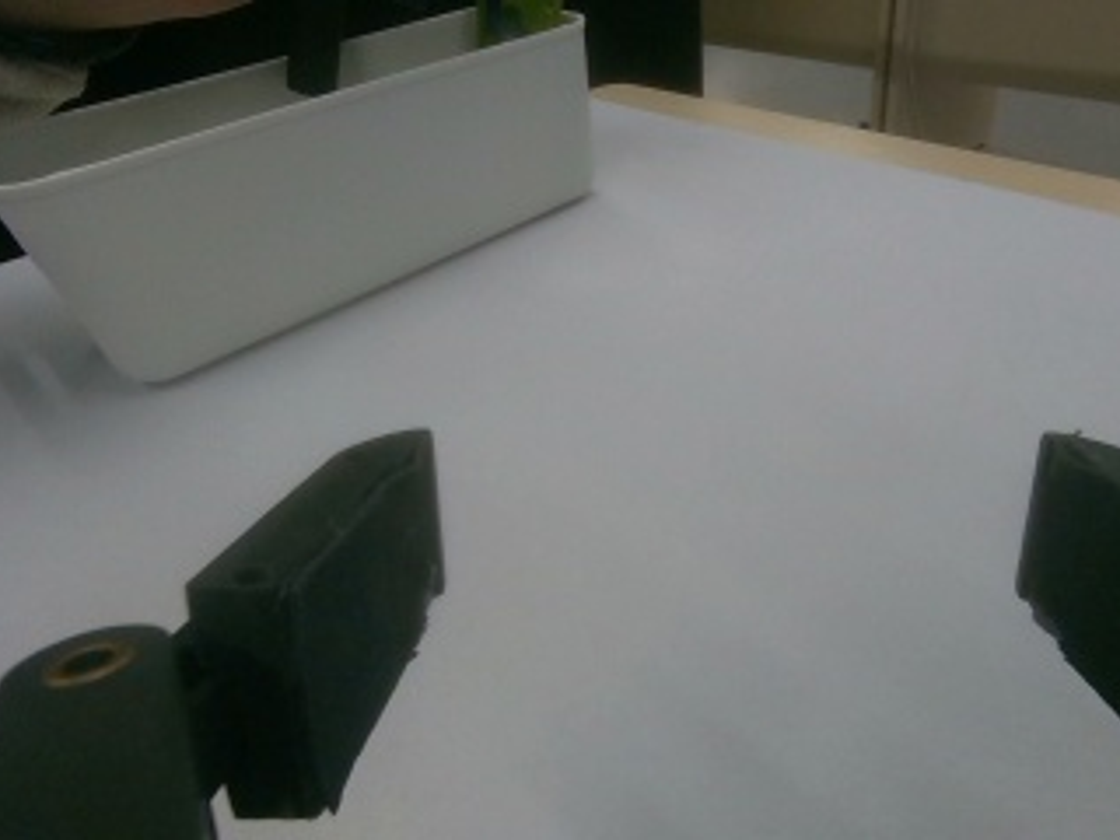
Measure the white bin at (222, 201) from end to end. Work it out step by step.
Actual span ~ 25.6 cm
Edges: (39, 266), (585, 124)
Span in pixels = sqrt((585 - 39)**2 + (266 - 124)**2) = 564 px
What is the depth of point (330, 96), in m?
0.323
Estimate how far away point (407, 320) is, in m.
0.360
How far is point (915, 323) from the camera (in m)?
0.317
